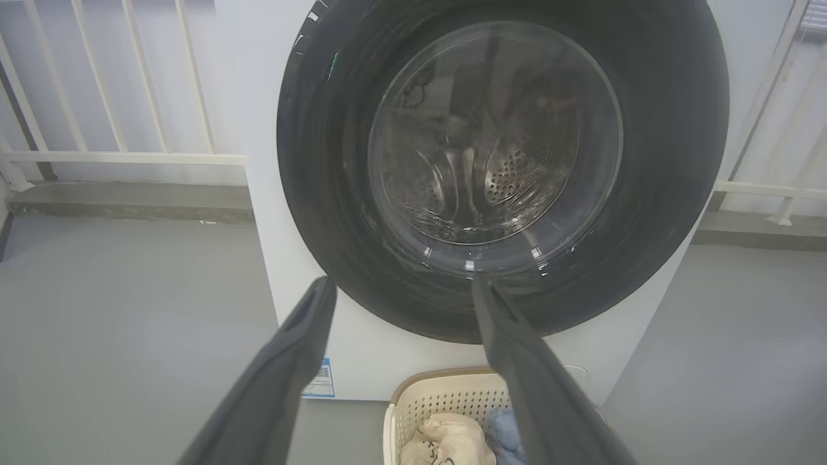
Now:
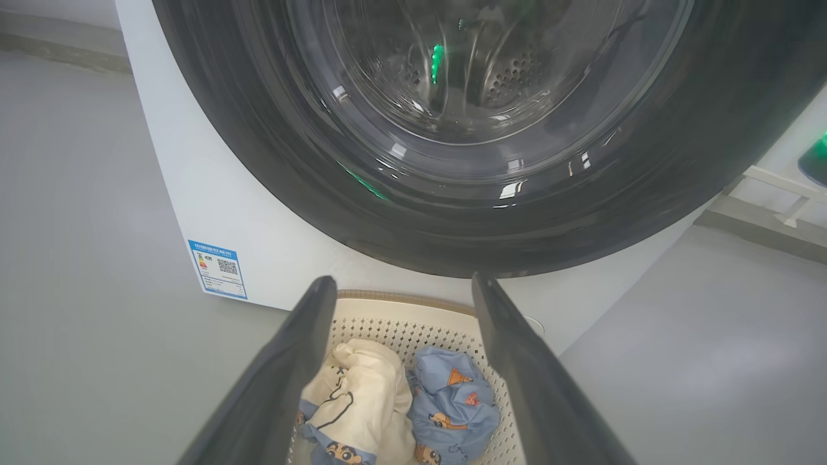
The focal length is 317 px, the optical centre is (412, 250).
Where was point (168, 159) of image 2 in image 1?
[281, 297]
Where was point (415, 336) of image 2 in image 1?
[482, 402]
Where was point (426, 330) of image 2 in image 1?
[491, 394]
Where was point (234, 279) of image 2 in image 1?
[325, 381]
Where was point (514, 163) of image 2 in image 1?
[534, 251]
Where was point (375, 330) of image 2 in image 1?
[448, 403]
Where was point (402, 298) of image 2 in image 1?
[468, 370]
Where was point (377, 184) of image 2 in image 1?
[440, 288]
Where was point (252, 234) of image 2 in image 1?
[342, 341]
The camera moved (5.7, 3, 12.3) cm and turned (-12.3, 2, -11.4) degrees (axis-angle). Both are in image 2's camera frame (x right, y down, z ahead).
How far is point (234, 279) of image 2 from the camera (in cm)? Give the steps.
Match in image 1: (325, 381)
Lens distortion: small
Corrected for the turn = (325, 381) rotated by (12.3, -2, 11.4) degrees = (302, 289)
Parallax in x = 302 - 234 = 68 px
Pixels from centre = 302 - 412 = -110 px
Depth = (focal length * move right - pixels from centre * move ahead) / parallax = (317 * 5.7 - (-110) * 12.3) / 68 = (1806.9 - (-1353)) / 68 = 3159.9 / 68 = 46.5 cm
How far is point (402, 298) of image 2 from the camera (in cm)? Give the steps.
Match in image 1: (468, 370)
Lens distortion: small
Corrected for the turn = (468, 370) rotated by (12.3, -2, 11.4) degrees = (437, 304)
Parallax in x = 437 - 402 = 35 px
Pixels from centre = 437 - 412 = 25 px
Depth = (focal length * move right - pixels from centre * move ahead) / parallax = (317 * 5.7 - 25 * 12.3) / 35 = (1806.9 - 307.5) / 35 = 1499.4 / 35 = 42.8 cm
